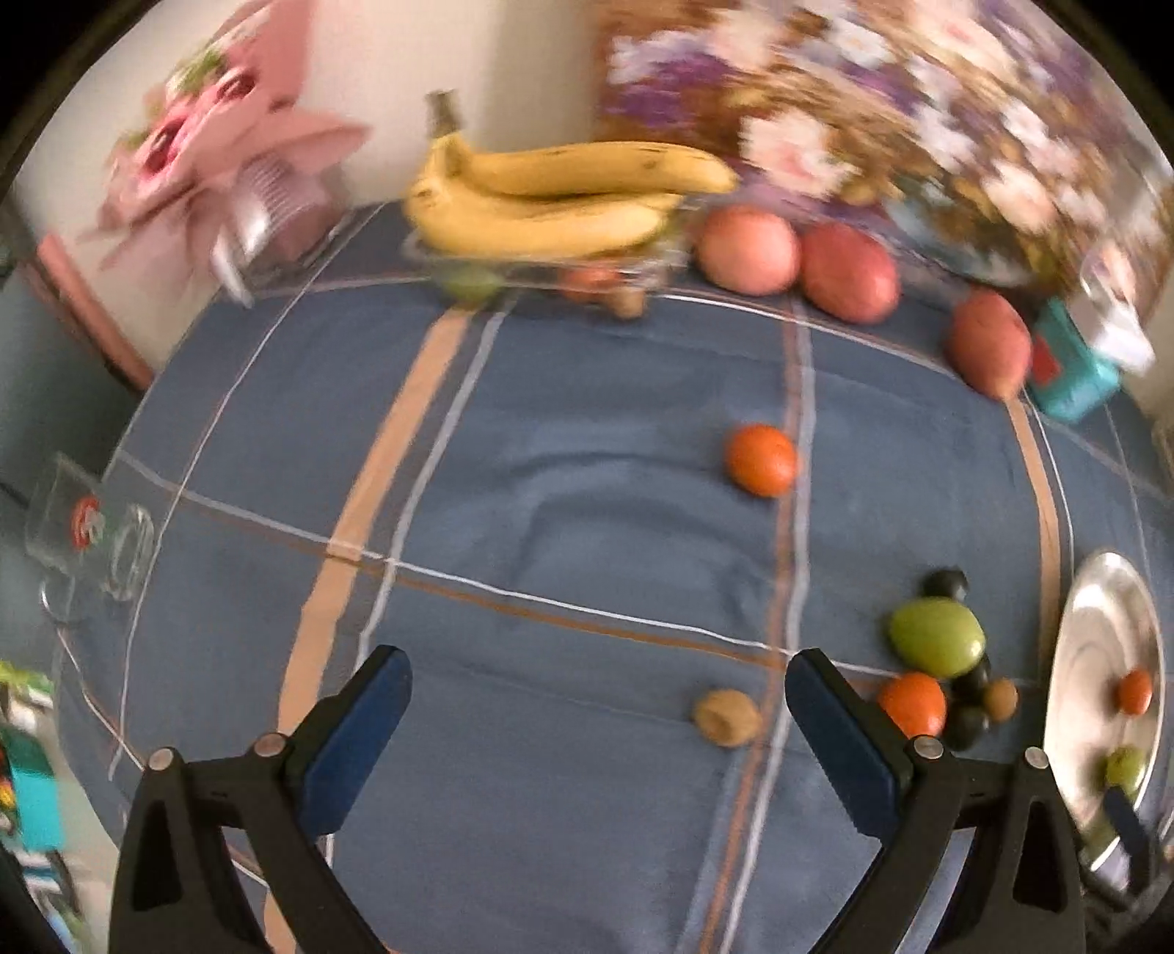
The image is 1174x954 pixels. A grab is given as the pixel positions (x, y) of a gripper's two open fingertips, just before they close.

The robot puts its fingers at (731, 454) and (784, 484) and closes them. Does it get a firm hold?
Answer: No

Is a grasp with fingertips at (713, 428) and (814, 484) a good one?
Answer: Yes

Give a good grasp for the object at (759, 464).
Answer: [[708, 441], [806, 497]]

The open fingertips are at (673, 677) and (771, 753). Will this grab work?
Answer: Yes

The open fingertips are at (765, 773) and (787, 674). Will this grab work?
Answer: No

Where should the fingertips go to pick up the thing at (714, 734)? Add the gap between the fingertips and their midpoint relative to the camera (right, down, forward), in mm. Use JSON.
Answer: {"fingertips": [[712, 767], [733, 666]], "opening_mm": 47, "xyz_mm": [56, 88, 177]}

